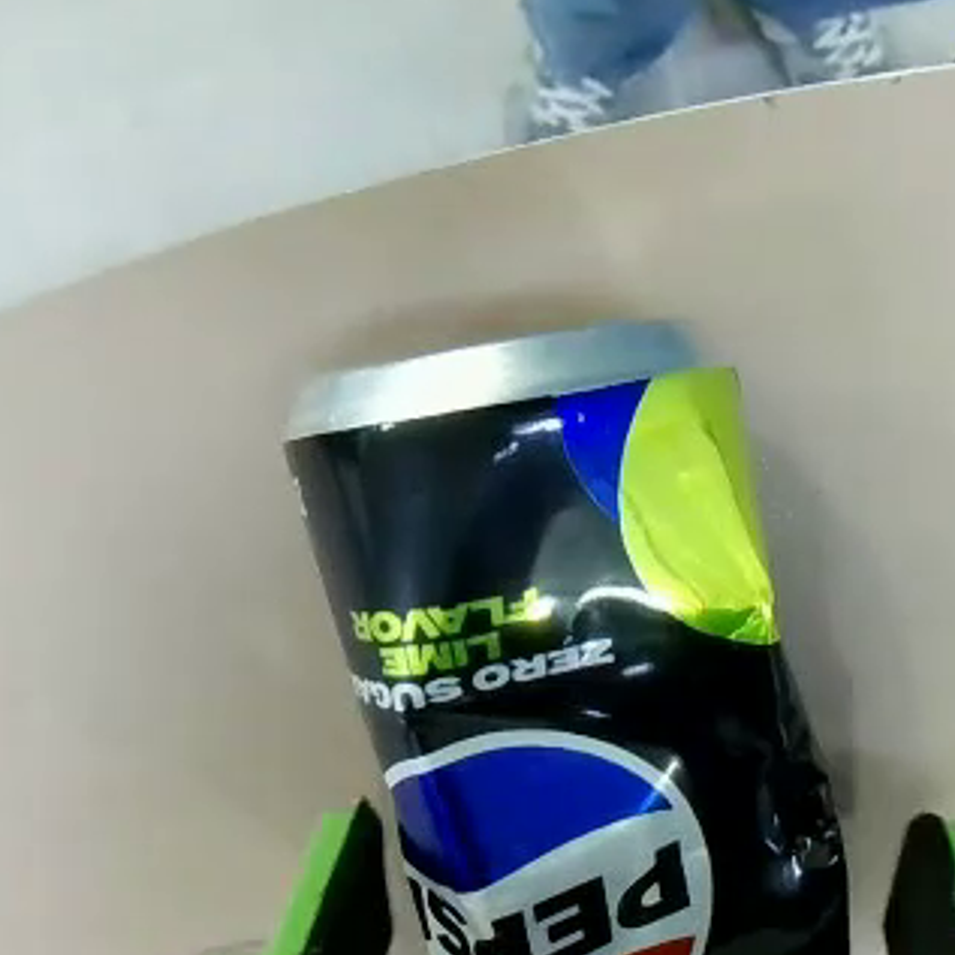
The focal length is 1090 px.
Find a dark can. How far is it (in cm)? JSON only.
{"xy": [534, 504], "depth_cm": 10.1}
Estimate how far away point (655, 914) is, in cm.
11.3
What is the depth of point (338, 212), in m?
0.141
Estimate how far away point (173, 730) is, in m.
0.156
